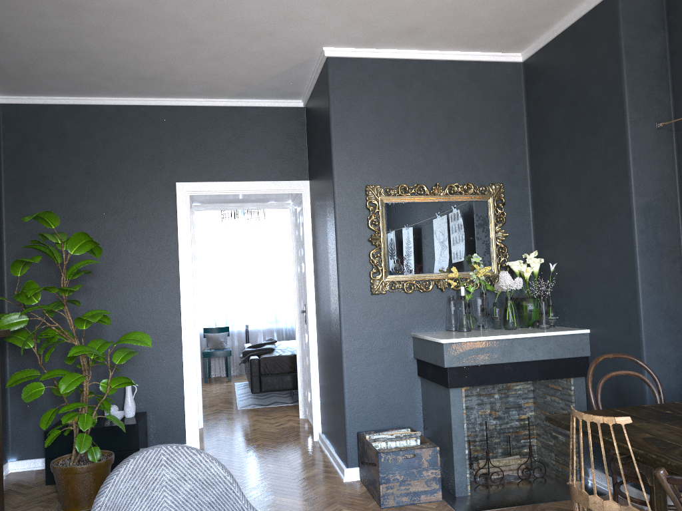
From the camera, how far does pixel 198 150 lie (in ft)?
16.6

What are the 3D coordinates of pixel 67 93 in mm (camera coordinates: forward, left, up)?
(4778, 2212, 1388)

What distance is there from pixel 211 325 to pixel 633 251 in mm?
7196

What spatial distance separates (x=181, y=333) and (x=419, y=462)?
93.9 inches

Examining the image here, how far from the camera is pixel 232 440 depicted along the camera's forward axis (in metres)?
5.31

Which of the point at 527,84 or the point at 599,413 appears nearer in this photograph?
the point at 599,413

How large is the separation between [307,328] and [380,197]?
2172 millimetres

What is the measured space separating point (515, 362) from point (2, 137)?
4.30 metres

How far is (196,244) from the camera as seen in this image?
944 centimetres

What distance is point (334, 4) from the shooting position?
11.5 feet

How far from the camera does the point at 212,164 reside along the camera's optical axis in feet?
16.7

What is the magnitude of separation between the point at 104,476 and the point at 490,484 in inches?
96.8

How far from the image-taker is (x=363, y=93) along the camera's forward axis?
13.8 feet

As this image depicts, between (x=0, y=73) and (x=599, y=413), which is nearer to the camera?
(x=599, y=413)

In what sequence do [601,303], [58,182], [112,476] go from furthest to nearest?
[58,182], [601,303], [112,476]

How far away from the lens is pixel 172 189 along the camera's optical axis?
16.5ft

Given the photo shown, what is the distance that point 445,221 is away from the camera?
425 cm

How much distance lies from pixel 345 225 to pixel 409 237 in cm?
47

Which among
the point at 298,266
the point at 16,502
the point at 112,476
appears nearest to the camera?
the point at 112,476

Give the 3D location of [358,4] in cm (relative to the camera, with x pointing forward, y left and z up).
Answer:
(352, -11, 156)

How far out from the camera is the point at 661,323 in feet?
10.9

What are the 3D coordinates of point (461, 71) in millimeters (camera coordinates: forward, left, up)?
(4354, -891, 1427)

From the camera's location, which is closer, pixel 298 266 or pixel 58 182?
pixel 58 182
